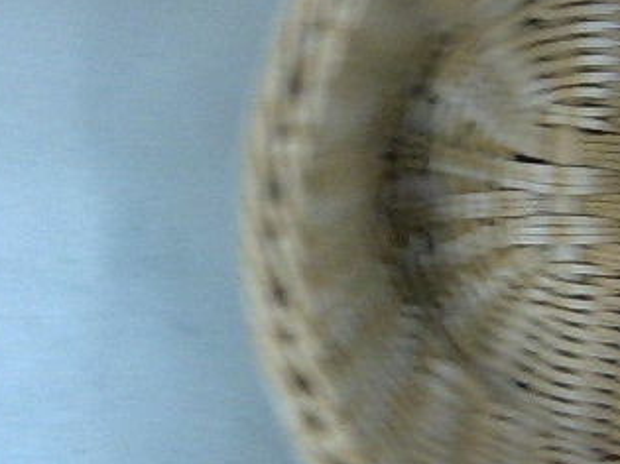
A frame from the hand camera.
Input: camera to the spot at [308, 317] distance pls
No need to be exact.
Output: about 24 cm
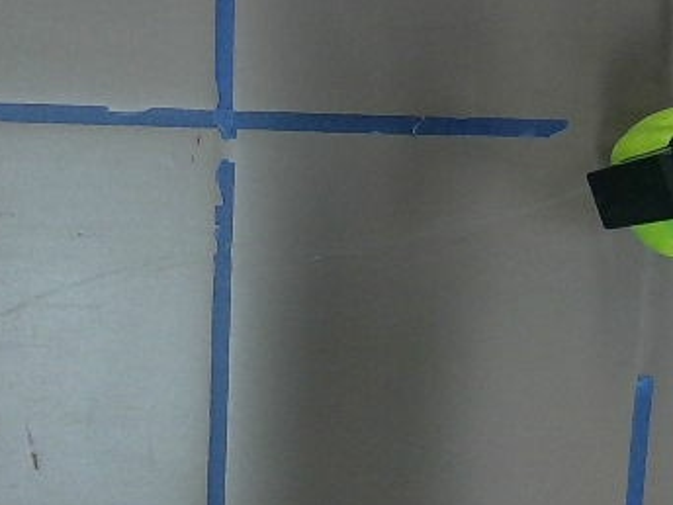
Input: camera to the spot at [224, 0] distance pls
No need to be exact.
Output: about 47 cm
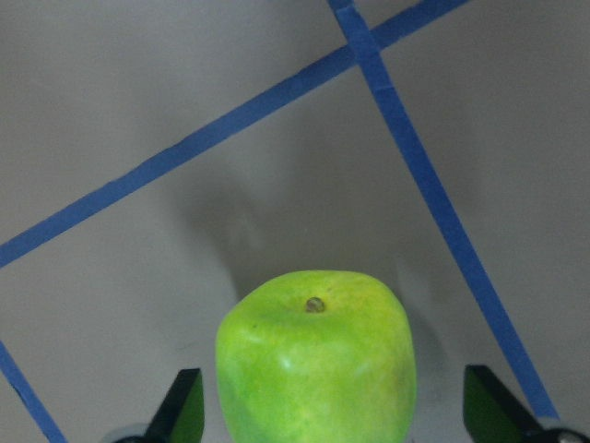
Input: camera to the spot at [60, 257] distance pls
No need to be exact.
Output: about 21 cm
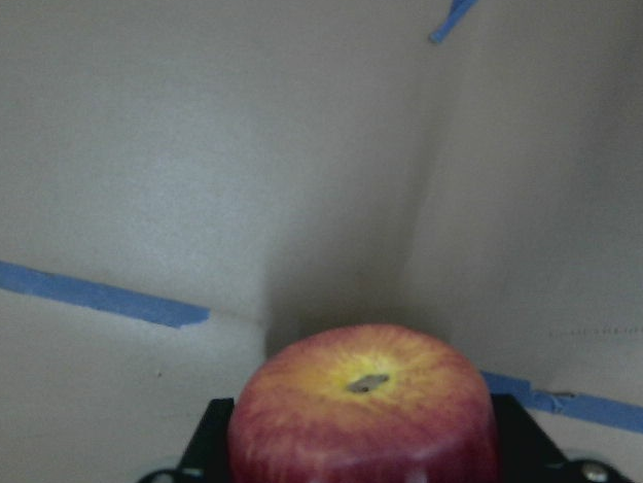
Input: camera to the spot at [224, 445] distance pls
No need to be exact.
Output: about 13 cm
